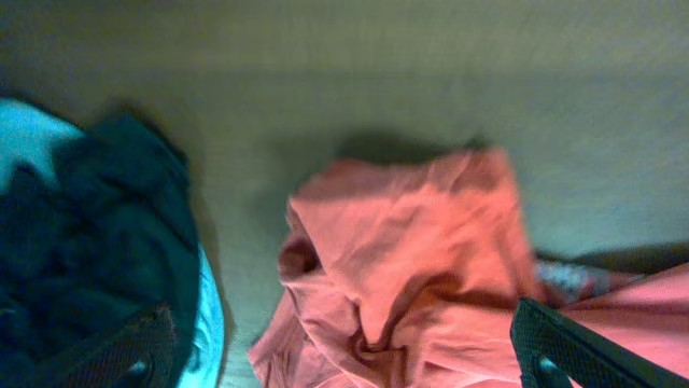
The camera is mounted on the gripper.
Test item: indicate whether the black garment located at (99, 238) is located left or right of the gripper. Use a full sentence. Horizontally, the black garment is offset from the gripper to the left.
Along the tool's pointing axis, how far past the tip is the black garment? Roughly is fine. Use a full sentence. Ignoring sideways offset, the black garment is ahead of the fingertips along the tool axis by 0.16 metres.
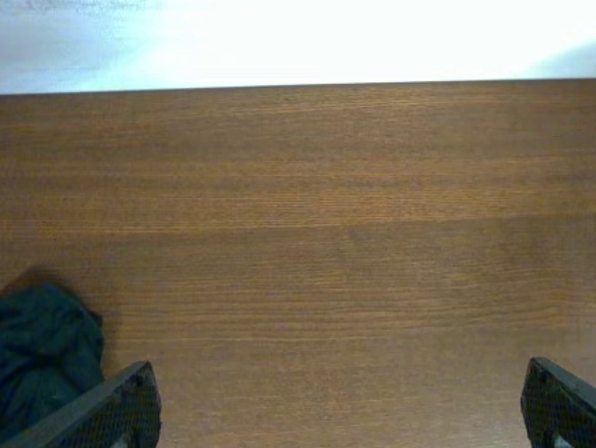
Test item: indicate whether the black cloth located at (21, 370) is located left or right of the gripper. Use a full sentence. Horizontally, the black cloth is offset from the gripper to the left.
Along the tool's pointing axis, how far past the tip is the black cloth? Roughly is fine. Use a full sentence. Ignoring sideways offset, the black cloth is ahead of the fingertips along the tool axis by 0.20 metres.
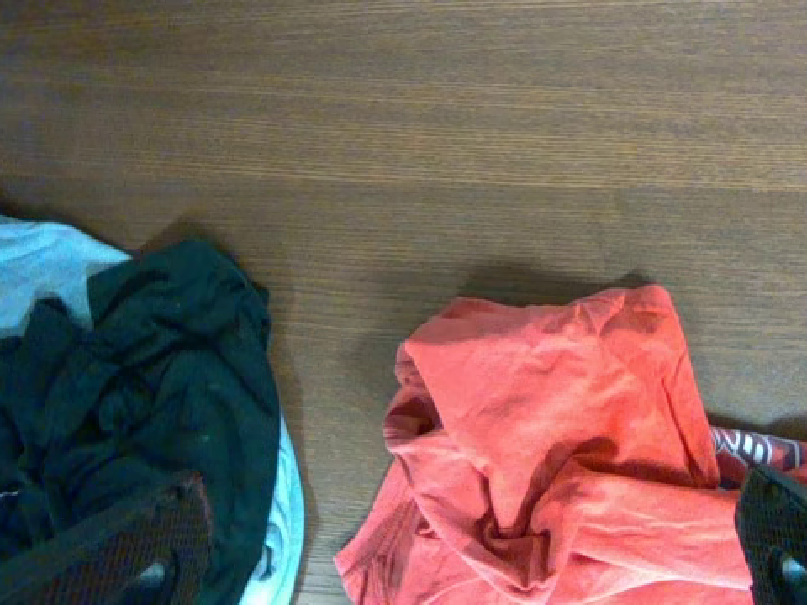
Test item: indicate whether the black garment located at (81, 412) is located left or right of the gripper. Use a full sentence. Horizontally, the black garment is offset from the gripper to the left.
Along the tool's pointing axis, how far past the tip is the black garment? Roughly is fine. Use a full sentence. Ignoring sideways offset, the black garment is ahead of the fingertips along the tool axis by 0.19 metres.
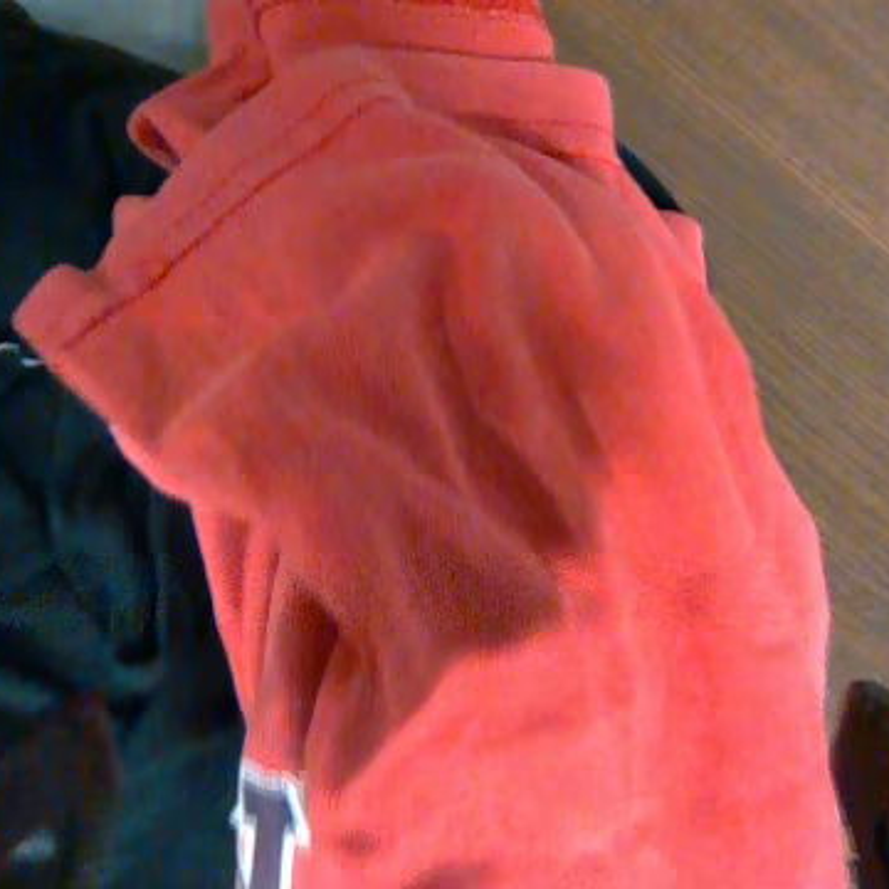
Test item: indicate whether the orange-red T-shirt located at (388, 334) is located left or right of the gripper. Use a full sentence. Horizontally, the orange-red T-shirt is offset from the gripper to the left.
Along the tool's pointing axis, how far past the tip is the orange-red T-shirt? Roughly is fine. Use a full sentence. Ignoring sideways offset, the orange-red T-shirt is ahead of the fingertips along the tool axis by 0.06 metres.
